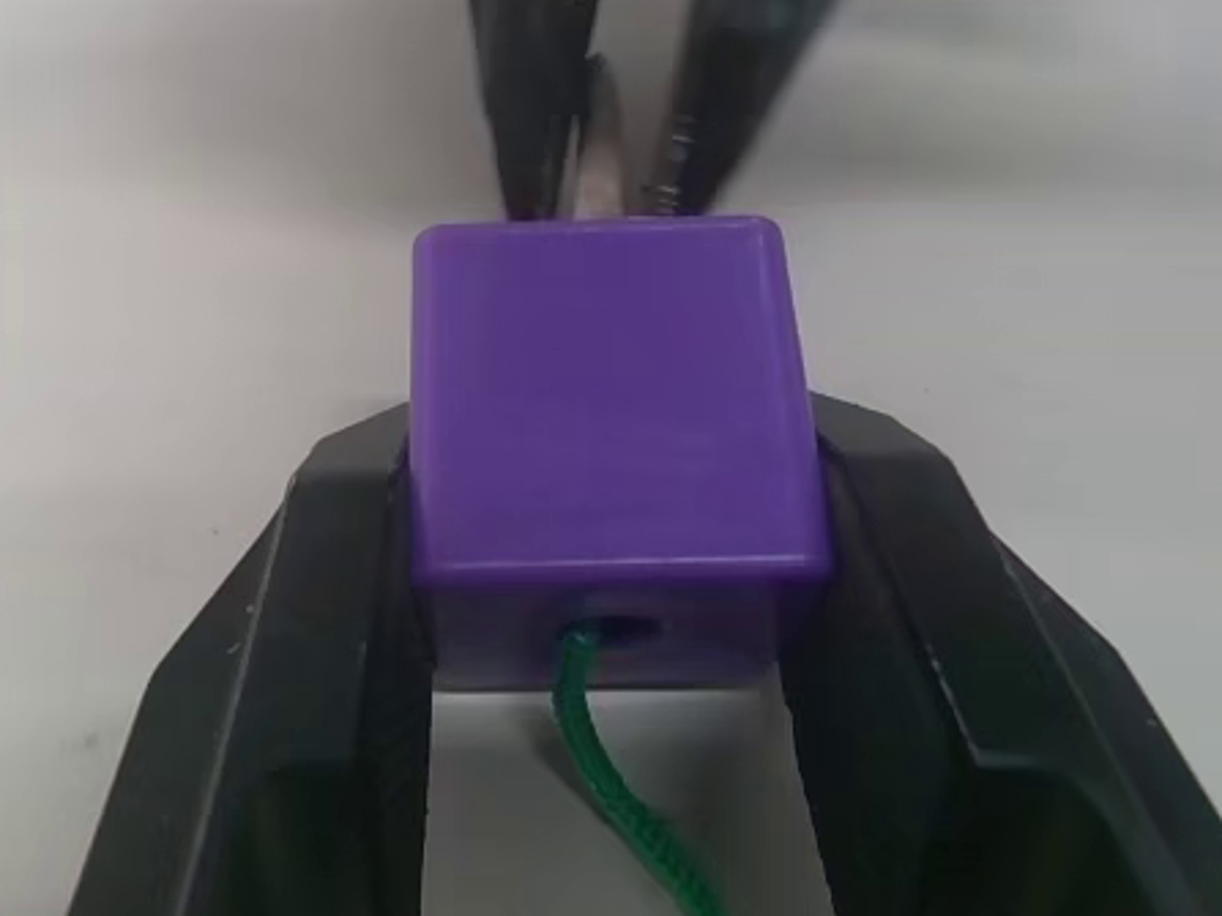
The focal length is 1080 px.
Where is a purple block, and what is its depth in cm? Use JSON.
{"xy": [613, 392], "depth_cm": 7.8}
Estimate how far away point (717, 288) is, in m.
0.08
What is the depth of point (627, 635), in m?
0.08
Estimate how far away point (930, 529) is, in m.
0.07
